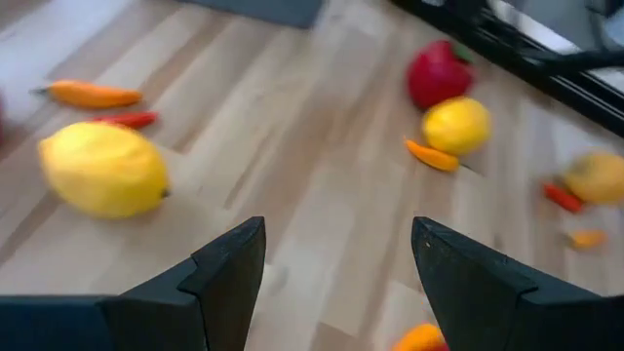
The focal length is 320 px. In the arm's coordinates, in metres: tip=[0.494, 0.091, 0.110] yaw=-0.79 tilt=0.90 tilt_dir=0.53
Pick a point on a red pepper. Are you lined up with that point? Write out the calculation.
Red pepper: at (564, 199)
Where the gripper would land, going straight down: (276, 292)
Gap right in the image: about 0.302 m
Gap up in the image: about 0.106 m
Image right, in the arm's axes = (cos(yaw), sin(yaw)) = (cos(-0.79), sin(-0.79)) = (0.704, -0.710)
Image up, in the arm's axes = (-sin(yaw), cos(yaw)) = (0.710, 0.704)
Move = gap right * image right + gap up * image up = 0.302 * (0.704, -0.710) + 0.106 * (0.710, 0.704) = (0.288, -0.140) m
New position = tip + move = (0.494, 0.091) + (0.288, -0.140) = (0.782, -0.049) m
Distance to move = sqrt(0.288^2 + (-0.140)^2) = 0.320 m
Lined up (within 0.02 m)? 0.320 >= 0.02, so no
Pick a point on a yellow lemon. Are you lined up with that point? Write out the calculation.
Yellow lemon: at (102, 164)
Where the gripper would land, going straight down: (276, 292)
Gap right in the image: about -0.106 m
Gap up in the image: about 0.050 m
Image right, in the arm's axes = (cos(yaw), sin(yaw)) = (cos(-0.79), sin(-0.79)) = (0.704, -0.710)
Image up, in the arm's axes = (-sin(yaw), cos(yaw)) = (0.710, 0.704)
Move = gap right * image right + gap up * image up = -0.106 * (0.704, -0.710) + 0.050 * (0.710, 0.704) = (-0.039, 0.110) m
New position = tip + move = (0.494, 0.091) + (-0.039, 0.110) = (0.455, 0.201) m
Distance to move = sqrt((-0.039)^2 + 0.110^2) = 0.117 m
Lined up (within 0.02 m)? 0.117 >= 0.02, so no
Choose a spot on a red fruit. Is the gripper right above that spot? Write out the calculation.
Red fruit: at (441, 78)
Where the gripper would land, going straight down: (276, 292)
Gap right in the image: about 0.136 m
Gap up in the image: about 0.188 m
Image right, in the arm's axes = (cos(yaw), sin(yaw)) = (cos(-0.79), sin(-0.79)) = (0.704, -0.710)
Image up, in the arm's axes = (-sin(yaw), cos(yaw)) = (0.710, 0.704)
Move = gap right * image right + gap up * image up = 0.136 * (0.704, -0.710) + 0.188 * (0.710, 0.704) = (0.229, 0.036) m
New position = tip + move = (0.494, 0.091) + (0.229, 0.036) = (0.723, 0.127) m
Distance to move = sqrt(0.229^2 + 0.036^2) = 0.232 m
Lined up (within 0.02 m)? 0.232 >= 0.02, so no
